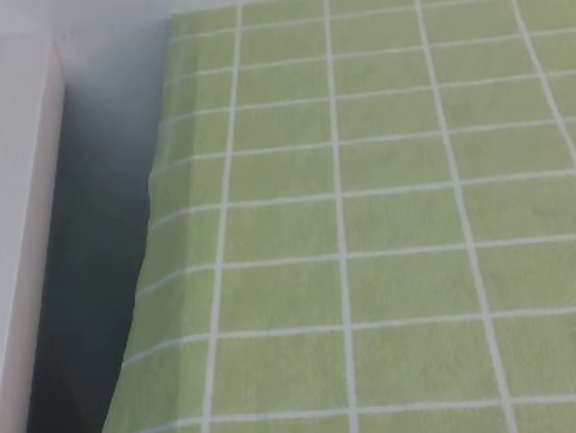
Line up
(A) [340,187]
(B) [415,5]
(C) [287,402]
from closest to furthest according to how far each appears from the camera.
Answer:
1. (C) [287,402]
2. (A) [340,187]
3. (B) [415,5]

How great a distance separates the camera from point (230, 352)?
14.38 inches

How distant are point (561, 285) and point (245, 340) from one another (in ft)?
0.39

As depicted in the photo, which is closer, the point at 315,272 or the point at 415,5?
the point at 315,272

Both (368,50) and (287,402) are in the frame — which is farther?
(368,50)

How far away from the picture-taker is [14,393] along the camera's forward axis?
367mm

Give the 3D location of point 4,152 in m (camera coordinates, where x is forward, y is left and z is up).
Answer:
(0.495, 0.141, 0.032)

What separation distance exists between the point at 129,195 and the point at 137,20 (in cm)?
12.9

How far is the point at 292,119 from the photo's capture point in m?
0.49

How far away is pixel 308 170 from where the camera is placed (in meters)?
0.46

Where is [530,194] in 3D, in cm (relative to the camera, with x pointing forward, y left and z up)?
(42.4, -10.0, 0.9)

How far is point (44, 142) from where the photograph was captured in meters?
0.51

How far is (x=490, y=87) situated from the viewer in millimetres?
496

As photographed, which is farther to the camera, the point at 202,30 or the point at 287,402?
the point at 202,30

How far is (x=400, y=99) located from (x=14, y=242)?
19.7cm

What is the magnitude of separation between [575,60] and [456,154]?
0.10m

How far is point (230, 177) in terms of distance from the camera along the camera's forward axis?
0.46m

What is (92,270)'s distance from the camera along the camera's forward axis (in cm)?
71.1

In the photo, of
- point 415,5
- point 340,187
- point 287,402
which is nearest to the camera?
point 287,402

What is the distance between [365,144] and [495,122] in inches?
2.36

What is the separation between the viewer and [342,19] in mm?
571

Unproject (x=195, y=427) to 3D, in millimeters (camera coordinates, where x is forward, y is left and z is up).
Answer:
(337, 31, -71)

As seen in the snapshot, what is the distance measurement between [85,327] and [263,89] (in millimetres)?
303
